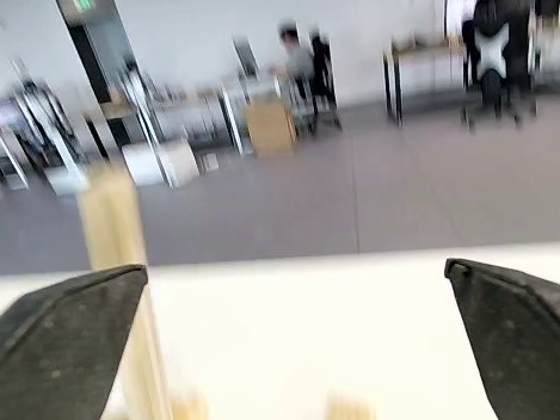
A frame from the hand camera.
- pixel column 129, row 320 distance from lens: 9.2 cm
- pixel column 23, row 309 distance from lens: 6.8 cm
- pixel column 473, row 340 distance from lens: 8.0 cm
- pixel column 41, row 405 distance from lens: 6.2 cm
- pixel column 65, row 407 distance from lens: 6.7 cm
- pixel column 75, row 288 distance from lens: 7.6 cm
